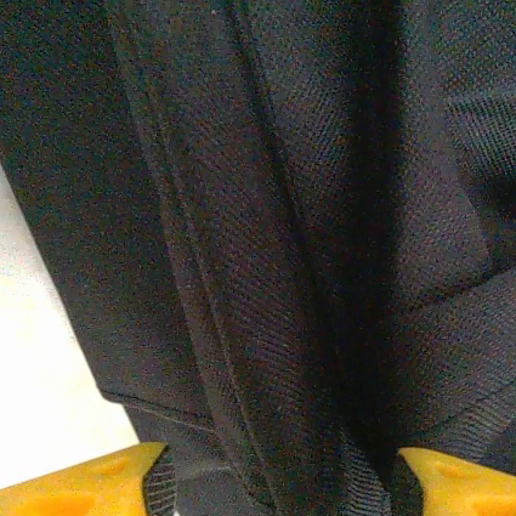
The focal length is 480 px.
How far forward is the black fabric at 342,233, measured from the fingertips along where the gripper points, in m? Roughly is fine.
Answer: 0.03 m
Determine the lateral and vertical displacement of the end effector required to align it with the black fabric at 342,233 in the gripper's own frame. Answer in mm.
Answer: Right 12 mm / up 39 mm
